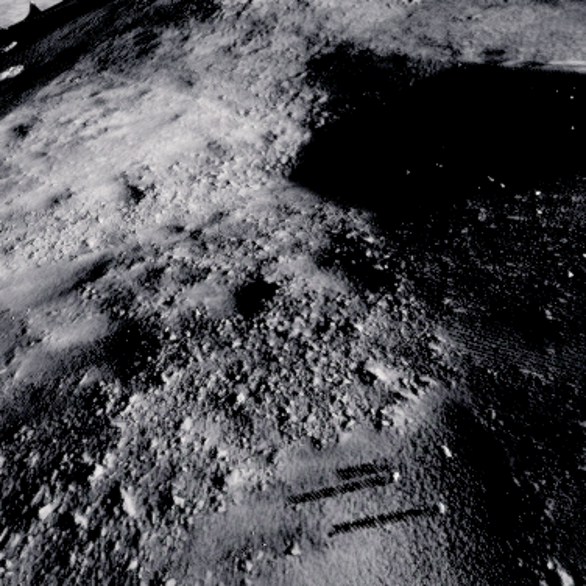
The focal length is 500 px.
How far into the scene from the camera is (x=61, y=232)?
5915 mm

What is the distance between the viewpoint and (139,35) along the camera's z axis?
15.9 m

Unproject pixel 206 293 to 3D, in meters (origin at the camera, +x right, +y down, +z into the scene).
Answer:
(-0.78, 0.00, 4.35)

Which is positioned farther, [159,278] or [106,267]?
[106,267]

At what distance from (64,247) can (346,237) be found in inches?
130

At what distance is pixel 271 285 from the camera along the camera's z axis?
440 centimetres

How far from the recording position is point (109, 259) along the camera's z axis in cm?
532

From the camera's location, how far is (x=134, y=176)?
7.37 metres

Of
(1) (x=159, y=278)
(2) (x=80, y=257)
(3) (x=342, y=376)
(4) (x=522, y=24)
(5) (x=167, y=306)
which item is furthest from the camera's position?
(4) (x=522, y=24)

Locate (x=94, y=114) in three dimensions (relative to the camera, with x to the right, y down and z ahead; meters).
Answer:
(-4.25, -3.80, 10.15)

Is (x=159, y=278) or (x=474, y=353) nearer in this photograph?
(x=474, y=353)

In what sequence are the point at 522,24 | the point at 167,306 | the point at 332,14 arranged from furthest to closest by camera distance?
1. the point at 332,14
2. the point at 522,24
3. the point at 167,306

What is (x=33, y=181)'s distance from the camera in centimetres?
735

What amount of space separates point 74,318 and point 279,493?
2610 mm

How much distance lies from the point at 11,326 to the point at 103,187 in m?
3.44

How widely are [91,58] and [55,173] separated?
873cm

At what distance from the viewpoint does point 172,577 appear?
2049mm

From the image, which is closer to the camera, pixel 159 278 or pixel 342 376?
pixel 342 376

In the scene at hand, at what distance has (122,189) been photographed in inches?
276

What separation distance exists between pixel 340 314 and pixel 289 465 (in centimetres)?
157

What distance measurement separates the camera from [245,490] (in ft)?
7.77

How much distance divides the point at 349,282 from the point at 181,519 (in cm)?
256

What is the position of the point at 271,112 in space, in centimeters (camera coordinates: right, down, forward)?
(-47, -371, 1023)
